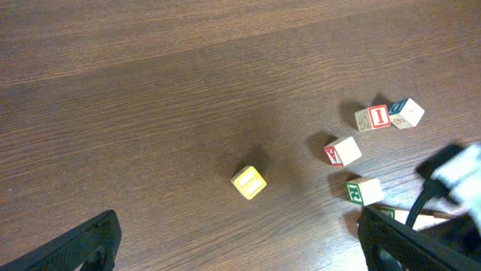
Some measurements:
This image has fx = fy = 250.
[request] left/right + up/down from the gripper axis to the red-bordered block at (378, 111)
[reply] Right: 18.9 cm, down: 4.5 cm.
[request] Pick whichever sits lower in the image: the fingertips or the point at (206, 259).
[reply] The point at (206, 259).
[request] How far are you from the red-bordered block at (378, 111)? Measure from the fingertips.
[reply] 31.2 cm.
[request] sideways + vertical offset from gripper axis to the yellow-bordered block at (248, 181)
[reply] Right: 0.9 cm, down: 10.4 cm.
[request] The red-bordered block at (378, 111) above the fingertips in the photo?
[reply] Yes.
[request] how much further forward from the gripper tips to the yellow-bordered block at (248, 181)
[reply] 16.8 cm.
